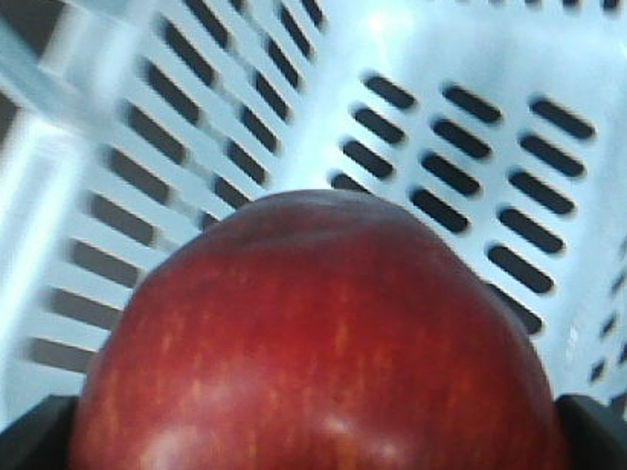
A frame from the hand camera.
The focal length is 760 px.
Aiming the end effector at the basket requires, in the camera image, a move up.
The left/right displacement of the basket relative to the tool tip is 11.3cm to the right.
